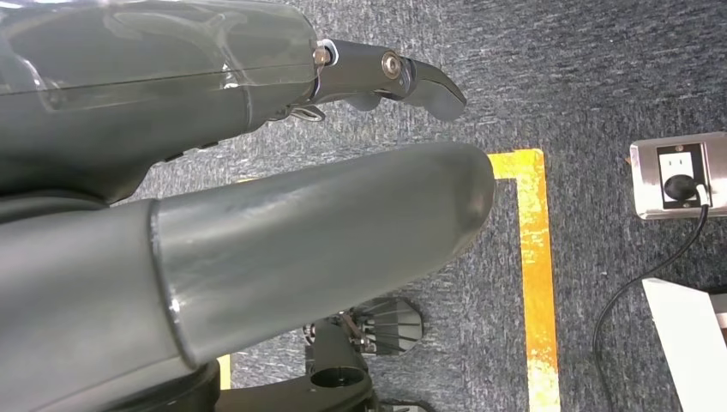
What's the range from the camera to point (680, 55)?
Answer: About 58.1 centimeters.
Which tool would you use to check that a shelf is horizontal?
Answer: A spirit level
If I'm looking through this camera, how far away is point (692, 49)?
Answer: I'd say 57.7 centimeters.
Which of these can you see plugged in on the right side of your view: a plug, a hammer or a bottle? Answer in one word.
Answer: Plug
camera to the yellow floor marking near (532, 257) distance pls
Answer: Looks like 61.4 centimeters.
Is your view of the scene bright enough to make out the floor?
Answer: Yes, the scene is well lit and the floor can be made out clearly.
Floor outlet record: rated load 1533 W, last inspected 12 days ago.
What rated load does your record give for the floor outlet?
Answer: The record gives a rated load of 1533 W.
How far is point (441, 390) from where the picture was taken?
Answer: Roughly 63.6 centimeters from the viewpoint.
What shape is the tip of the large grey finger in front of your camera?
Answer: Smooth and rounded
